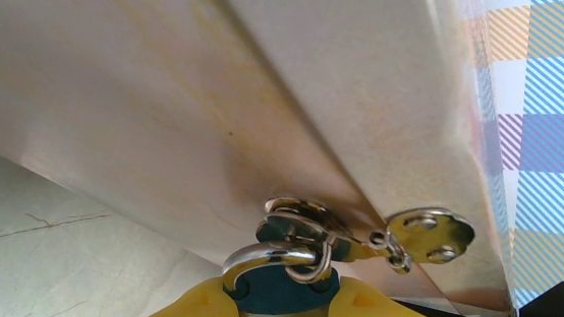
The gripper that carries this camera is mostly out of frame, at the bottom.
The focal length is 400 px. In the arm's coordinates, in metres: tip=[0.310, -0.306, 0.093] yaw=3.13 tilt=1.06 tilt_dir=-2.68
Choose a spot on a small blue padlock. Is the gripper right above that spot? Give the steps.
Small blue padlock: at (278, 289)
Spot straight below the gripper: (99, 258)
Offset right in the picture ≈ -0.010 m (measured in the arm's xy plane; from this camera angle, the point appears right of the landing spot)
Offset up in the picture ≈ 0.008 m (measured in the arm's xy plane; from this camera angle, the point appears below the landing spot)
Picture right, in the arm's axes = (cos(yaw), sin(yaw)) = (cos(3.13), sin(3.13)) = (-1.000, 0.012)
Picture up, in the arm's axes = (-sin(yaw), cos(yaw)) = (-0.012, -1.000)
Move = offset right * picture right + offset up * picture up = -0.010 * (-1.000, 0.012) + 0.008 * (-0.012, -1.000) = (0.010, -0.008) m
Goal = tip + move = (0.310, -0.306) + (0.010, -0.008) = (0.320, -0.314) m
Length of the move = sqrt(0.010^2 + (-0.008)^2) = 0.013 m
Lined up (within 0.02 m)? 0.013 < 0.02, so yes
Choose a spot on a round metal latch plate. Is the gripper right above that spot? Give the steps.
Round metal latch plate: at (431, 234)
Spot straight below the gripper: (99, 258)
Offset right in the picture ≈ -0.006 m (measured in the arm's xy plane; from this camera angle, the point appears right of the landing spot)
Offset up in the picture ≈ 0.023 m
Picture right, in the arm's axes = (cos(yaw), sin(yaw)) = (cos(3.13), sin(3.13)) = (-1.000, 0.012)
Picture up, in the arm's axes = (-sin(yaw), cos(yaw)) = (-0.012, -1.000)
Move = offset right * picture right + offset up * picture up = -0.006 * (-1.000, 0.012) + 0.023 * (-0.012, -1.000) = (0.006, -0.023) m
Goal = tip + move = (0.310, -0.306) + (0.006, -0.023) = (0.316, -0.329) m
Length of the move = sqrt(0.006^2 + (-0.023)^2) = 0.024 m
Lined up (within 0.02 m)? 0.024 >= 0.02, so no
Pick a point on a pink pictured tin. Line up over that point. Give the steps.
Pink pictured tin: at (298, 43)
Spot straight below the gripper: (99, 258)
Offset right in the picture ≈ -0.041 m (measured in the arm's xy plane; from this camera angle, the point appears right of the landing spot)
Offset up in the picture ≈ 0.050 m
Picture right, in the arm's axes = (cos(yaw), sin(yaw)) = (cos(3.13), sin(3.13)) = (-1.000, 0.012)
Picture up, in the arm's axes = (-sin(yaw), cos(yaw)) = (-0.012, -1.000)
Move = offset right * picture right + offset up * picture up = -0.041 * (-1.000, 0.012) + 0.050 * (-0.012, -1.000) = (0.040, -0.050) m
Goal = tip + move = (0.310, -0.306) + (0.040, -0.050) = (0.350, -0.356) m
Length of the move = sqrt(0.040^2 + (-0.050)^2) = 0.064 m
Lined up before the move (within 0.02 m)? 0.064 >= 0.02, so no
